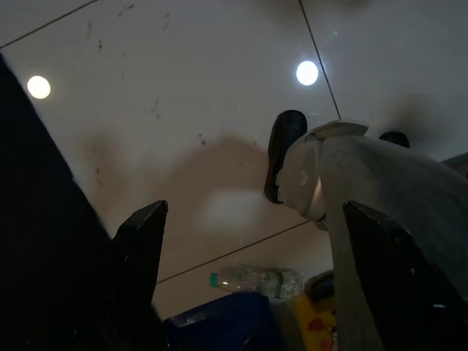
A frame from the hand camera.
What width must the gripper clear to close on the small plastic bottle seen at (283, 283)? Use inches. 1.8 inches.
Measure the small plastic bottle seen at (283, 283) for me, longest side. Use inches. 7.4 inches.
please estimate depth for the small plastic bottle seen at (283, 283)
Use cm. 57.0 centimeters.
